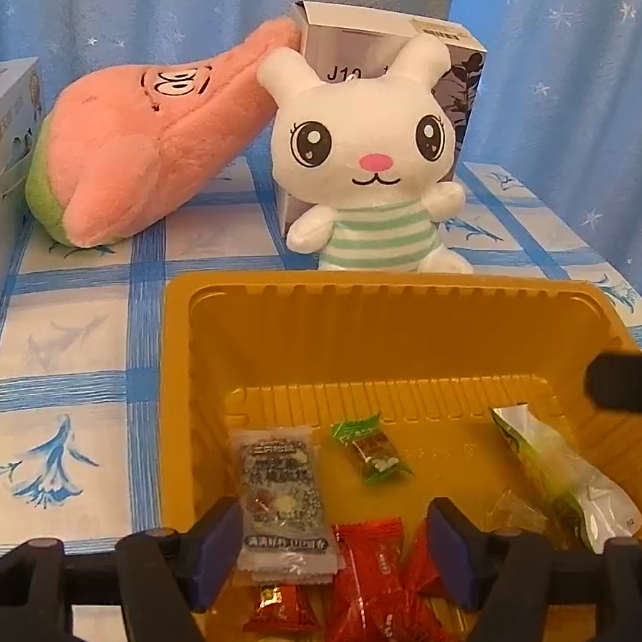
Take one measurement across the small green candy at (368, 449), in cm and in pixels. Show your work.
True size ≈ 3.7 cm
Edge pixels: (352, 420), (386, 481)
Size in the image = √((386 − 352)² + (481 − 420)²) = 70 px
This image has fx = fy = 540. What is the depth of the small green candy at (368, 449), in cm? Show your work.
Distance from the camera = focal length × true size ÷ size in the image = 540 × 3.7 ÷ 70 = 28.5 cm
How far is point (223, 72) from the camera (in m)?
0.334
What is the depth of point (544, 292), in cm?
31.1
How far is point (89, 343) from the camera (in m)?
0.317
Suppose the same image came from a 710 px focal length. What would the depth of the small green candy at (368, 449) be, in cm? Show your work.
Distance from the camera = focal length × true size ÷ size in the image = 710 × 3.7 ÷ 70 = 37.5 cm
